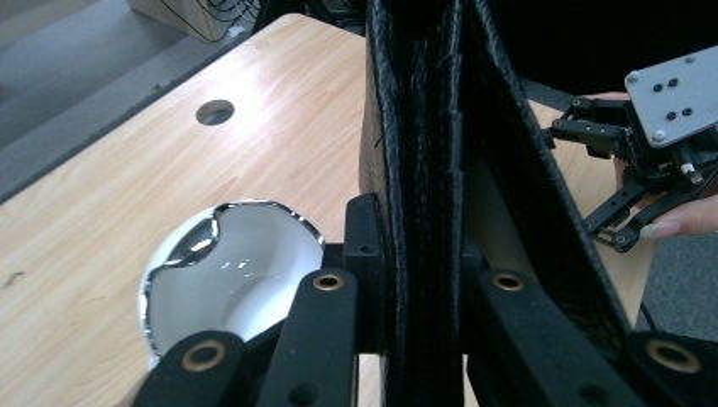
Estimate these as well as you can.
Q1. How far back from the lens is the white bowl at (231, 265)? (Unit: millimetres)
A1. 304 millimetres

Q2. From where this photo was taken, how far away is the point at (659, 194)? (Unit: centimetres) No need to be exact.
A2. 26 centimetres

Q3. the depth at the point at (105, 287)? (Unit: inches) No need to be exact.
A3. 14 inches

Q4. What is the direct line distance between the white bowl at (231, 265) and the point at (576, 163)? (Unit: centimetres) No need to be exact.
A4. 38 centimetres

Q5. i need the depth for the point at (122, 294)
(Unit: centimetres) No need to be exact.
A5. 34 centimetres

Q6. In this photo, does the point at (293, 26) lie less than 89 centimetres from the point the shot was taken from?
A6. yes

